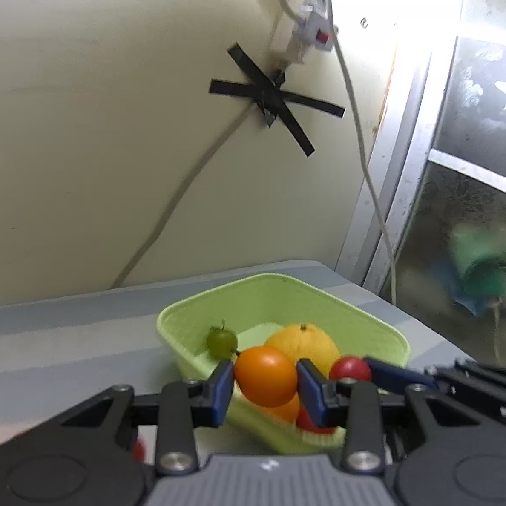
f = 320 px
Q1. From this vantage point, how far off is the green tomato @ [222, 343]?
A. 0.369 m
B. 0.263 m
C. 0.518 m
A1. B.

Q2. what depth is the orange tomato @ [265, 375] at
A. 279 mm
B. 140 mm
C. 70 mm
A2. B.

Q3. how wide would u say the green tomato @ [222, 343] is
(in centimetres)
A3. 2.7 cm.

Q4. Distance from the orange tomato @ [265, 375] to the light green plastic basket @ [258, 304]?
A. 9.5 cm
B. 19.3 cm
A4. B.

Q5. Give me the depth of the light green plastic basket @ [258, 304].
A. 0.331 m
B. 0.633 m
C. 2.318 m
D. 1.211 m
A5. A.

